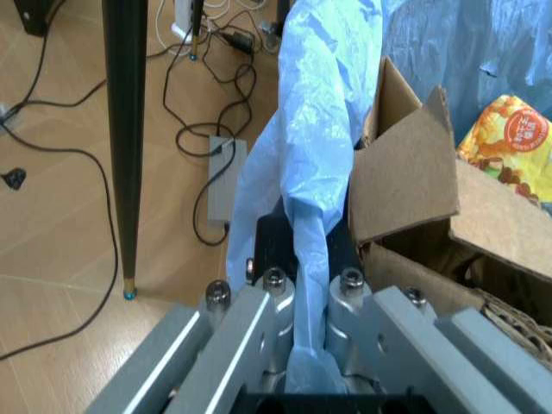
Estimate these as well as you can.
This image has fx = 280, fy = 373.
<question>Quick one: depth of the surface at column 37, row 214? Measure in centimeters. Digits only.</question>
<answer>77.8</answer>
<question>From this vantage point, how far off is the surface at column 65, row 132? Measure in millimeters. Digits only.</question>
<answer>884</answer>
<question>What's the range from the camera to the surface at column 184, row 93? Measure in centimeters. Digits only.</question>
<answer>106.6</answer>
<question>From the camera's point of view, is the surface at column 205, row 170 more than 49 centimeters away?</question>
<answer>Yes</answer>
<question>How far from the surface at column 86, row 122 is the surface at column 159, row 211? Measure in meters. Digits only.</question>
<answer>0.349</answer>
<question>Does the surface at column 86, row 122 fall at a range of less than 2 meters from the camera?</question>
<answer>Yes</answer>
